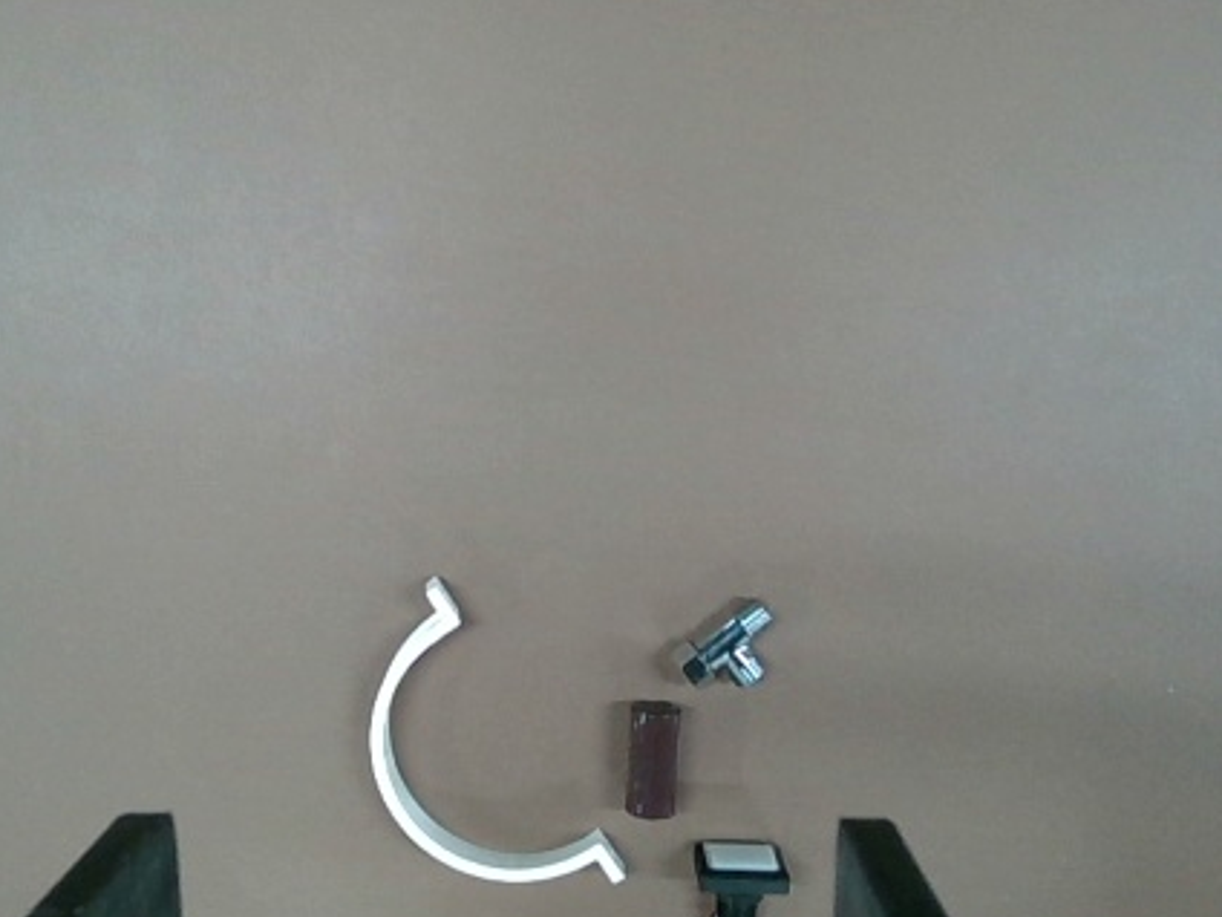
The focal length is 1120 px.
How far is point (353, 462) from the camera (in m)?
0.632
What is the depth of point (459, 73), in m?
0.620
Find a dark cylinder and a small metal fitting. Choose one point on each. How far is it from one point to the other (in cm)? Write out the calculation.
Dark cylinder: pixel (655, 719), depth ~ 62.3 cm
Small metal fitting: pixel (719, 650), depth ~ 62.7 cm
Difference across the image ~ 5.2 cm
Depth difference = 62.7 - 62.3 = 0.4 cm
Distance = sqrt(difference across the image**2 + depth difference**2) = sqrt(5.2**2 + 0.4**2) = 5.2 cm
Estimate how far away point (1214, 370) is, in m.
0.645
